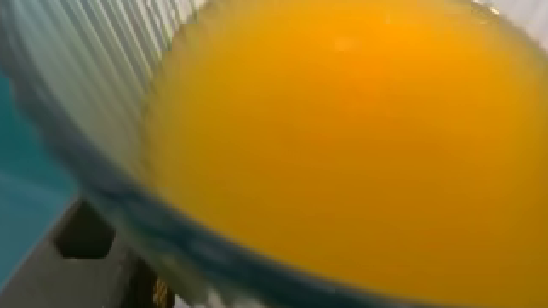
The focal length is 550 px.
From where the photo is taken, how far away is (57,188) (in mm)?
313

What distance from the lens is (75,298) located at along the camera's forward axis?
3.00 inches

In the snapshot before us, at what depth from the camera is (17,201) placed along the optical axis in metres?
0.318

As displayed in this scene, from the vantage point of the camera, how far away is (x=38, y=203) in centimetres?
31.6
